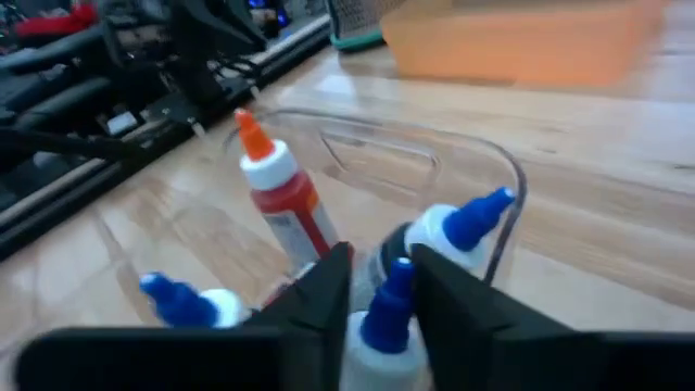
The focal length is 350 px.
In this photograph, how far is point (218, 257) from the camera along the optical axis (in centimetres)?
29.7

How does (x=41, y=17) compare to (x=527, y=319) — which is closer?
(x=527, y=319)

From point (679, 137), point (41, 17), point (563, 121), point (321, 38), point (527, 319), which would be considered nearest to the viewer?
point (527, 319)

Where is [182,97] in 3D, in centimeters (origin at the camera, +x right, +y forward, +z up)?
(-26.5, 56.8, 16.2)

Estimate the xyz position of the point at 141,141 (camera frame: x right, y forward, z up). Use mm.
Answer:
(-288, 491, 78)

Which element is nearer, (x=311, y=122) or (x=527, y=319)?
(x=527, y=319)

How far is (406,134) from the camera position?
34.5 cm

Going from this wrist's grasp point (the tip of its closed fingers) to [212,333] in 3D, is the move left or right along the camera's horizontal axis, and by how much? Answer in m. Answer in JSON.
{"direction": "left", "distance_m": 0.024}

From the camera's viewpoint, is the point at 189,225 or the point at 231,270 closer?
the point at 231,270

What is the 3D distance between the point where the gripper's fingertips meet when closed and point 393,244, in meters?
0.027

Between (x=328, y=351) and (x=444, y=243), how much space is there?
0.067 m

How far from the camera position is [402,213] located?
0.267 m

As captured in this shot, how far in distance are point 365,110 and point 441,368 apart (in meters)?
0.357

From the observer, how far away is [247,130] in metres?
0.175

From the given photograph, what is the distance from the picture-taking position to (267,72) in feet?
1.884

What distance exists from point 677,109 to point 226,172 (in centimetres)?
40.8

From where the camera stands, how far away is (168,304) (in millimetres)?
100

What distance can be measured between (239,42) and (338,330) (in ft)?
0.998

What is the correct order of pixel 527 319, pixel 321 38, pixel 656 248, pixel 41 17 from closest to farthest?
pixel 527 319
pixel 656 248
pixel 321 38
pixel 41 17

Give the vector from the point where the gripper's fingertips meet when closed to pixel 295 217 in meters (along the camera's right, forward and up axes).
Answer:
(-0.039, 0.087, 0.008)

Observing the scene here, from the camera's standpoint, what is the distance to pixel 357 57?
1.778 feet

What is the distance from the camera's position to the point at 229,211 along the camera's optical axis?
1.125 ft

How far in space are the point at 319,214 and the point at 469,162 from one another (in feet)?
0.475

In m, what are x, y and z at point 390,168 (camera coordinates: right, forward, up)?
(0.037, 0.312, 0.025)

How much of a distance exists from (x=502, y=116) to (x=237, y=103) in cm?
39.0

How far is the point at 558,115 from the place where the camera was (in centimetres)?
29.3

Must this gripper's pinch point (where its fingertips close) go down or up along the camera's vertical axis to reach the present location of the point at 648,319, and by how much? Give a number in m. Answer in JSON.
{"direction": "down", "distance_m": 0.039}
